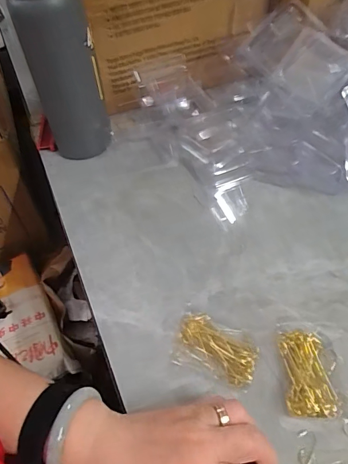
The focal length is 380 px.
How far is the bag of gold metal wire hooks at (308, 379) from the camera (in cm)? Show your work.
Opposite edges: (300, 329), (313, 418)
Real size ≈ 7.7 cm
Size in the image = sqrt((313 - 300)^2 + (418 - 329)^2) = 90 px
Distance from the camera = focal length * real size / size in the image = 380 * 7.7 / 90 = 32.5 cm
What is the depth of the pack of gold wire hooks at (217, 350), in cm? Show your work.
Opposite edges: (180, 323), (254, 371)
Real size ≈ 8.2 cm
Size in the image = sqrt((254 - 180)^2 + (371 - 323)^2) = 88 px
Distance from the camera = focal length * real size / size in the image = 380 * 8.2 / 88 = 35.4 cm
